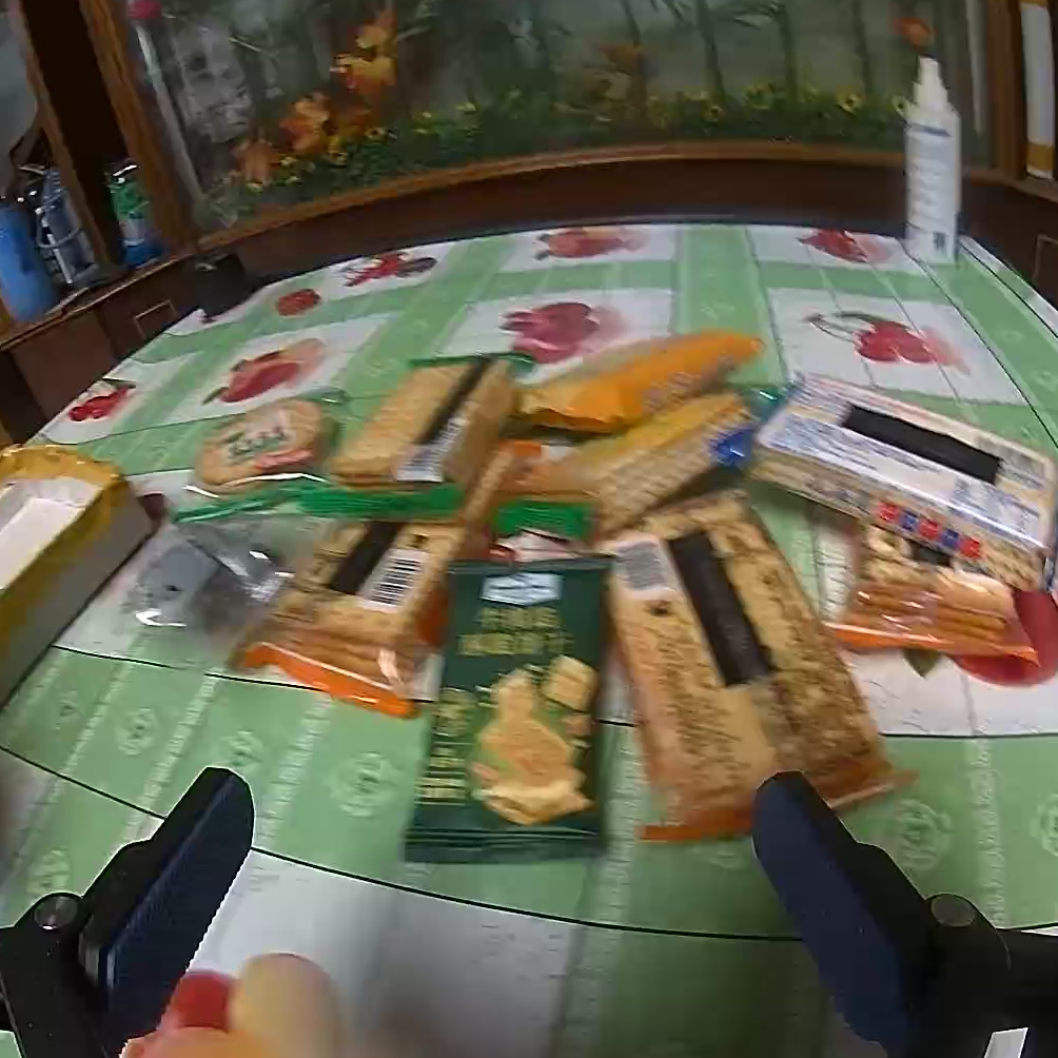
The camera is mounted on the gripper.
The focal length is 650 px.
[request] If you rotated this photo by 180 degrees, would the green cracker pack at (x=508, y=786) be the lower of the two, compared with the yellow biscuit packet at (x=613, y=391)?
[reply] No.
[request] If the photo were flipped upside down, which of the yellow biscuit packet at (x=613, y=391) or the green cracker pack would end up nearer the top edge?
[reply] The green cracker pack.
